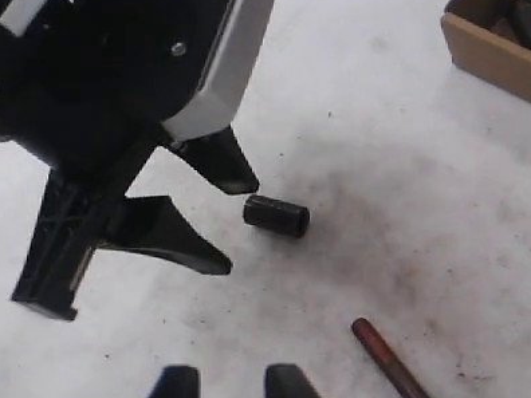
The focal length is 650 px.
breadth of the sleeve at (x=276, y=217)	1.9 cm
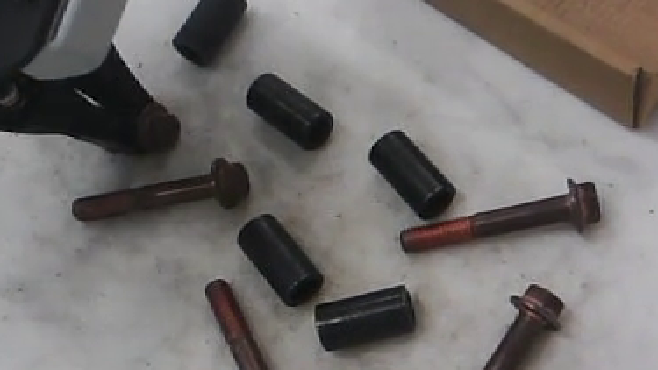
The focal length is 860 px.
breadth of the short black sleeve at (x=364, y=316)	1.7 cm
